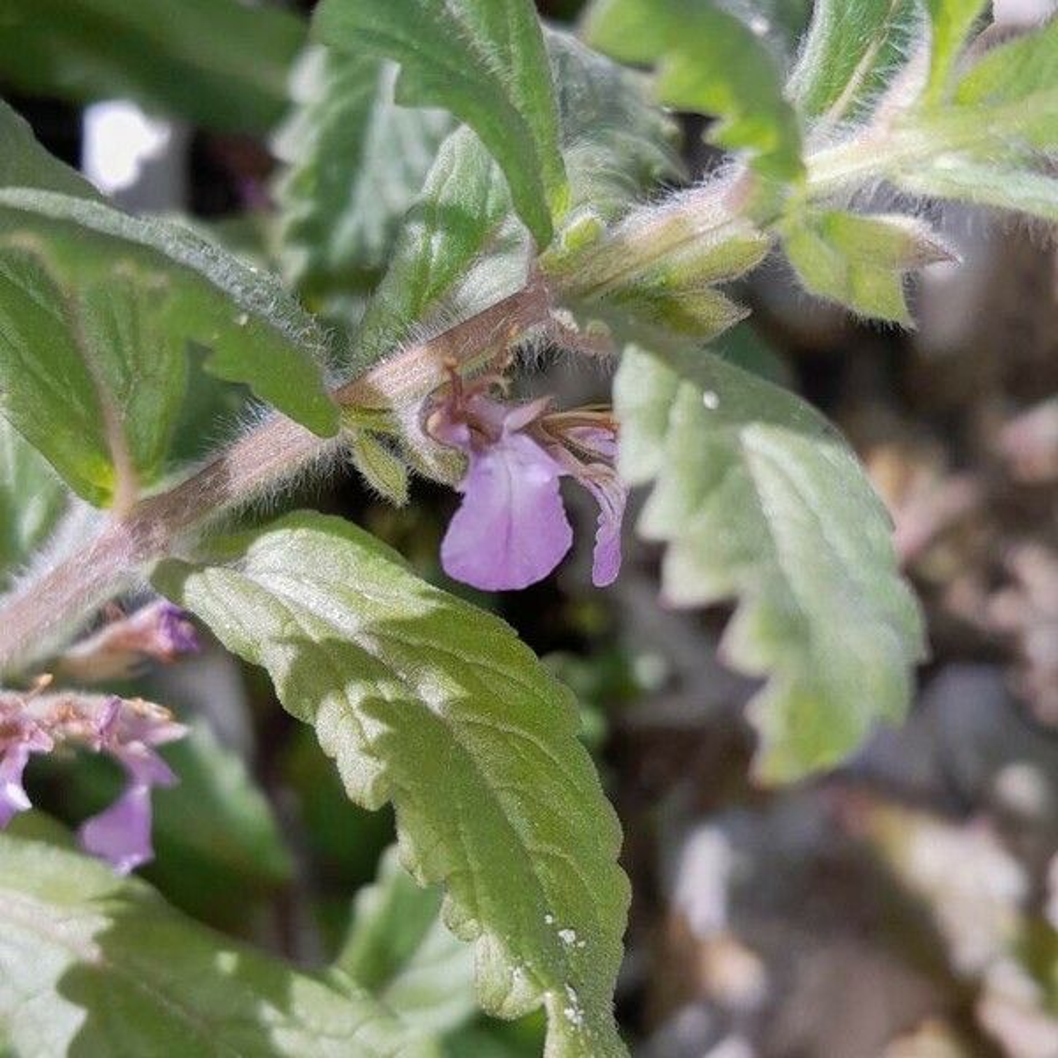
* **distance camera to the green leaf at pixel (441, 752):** 0.11 metres
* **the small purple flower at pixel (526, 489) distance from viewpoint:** 0.11 metres
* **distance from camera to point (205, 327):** 0.10 metres
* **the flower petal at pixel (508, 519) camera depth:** 0.10 metres
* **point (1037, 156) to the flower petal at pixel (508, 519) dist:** 0.03 metres
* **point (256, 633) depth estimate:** 0.11 metres
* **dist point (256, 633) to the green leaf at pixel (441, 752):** 0.01 metres
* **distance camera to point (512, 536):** 0.10 metres
